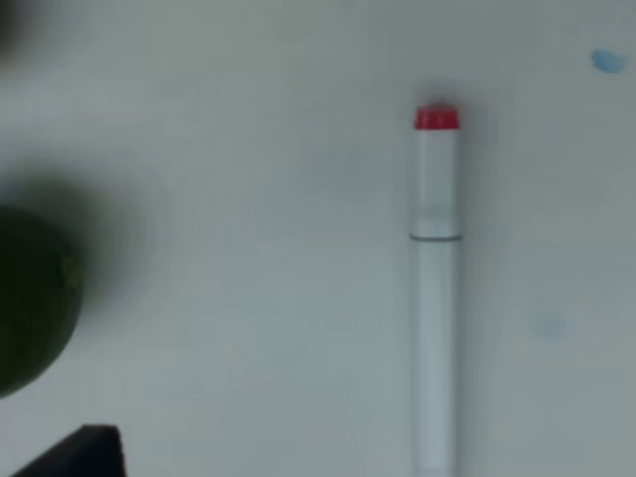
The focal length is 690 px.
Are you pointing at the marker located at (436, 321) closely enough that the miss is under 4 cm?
yes
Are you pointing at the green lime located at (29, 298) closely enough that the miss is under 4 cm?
no
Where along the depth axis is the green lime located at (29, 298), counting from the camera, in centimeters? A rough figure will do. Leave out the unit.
19
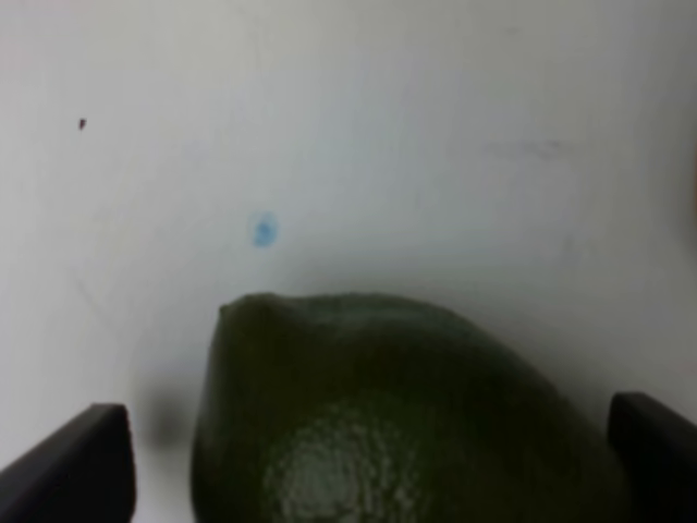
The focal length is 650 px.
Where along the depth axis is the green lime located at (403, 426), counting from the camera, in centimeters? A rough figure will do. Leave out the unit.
8
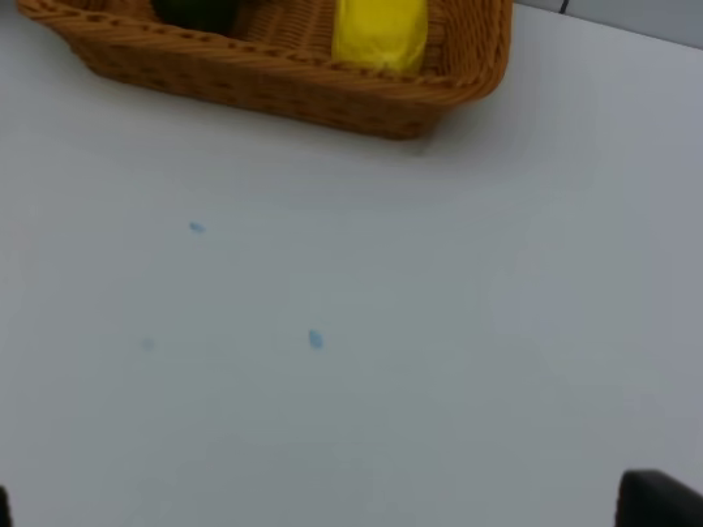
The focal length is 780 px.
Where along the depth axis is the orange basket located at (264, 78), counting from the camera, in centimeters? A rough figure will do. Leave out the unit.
47
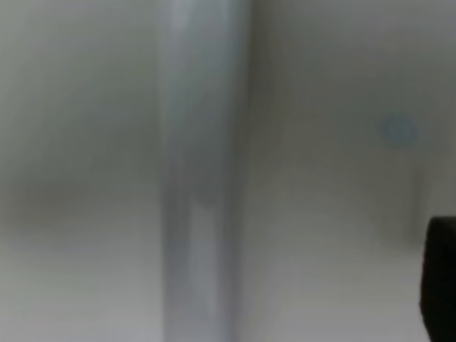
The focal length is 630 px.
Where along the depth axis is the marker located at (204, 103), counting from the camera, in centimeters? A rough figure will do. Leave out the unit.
11
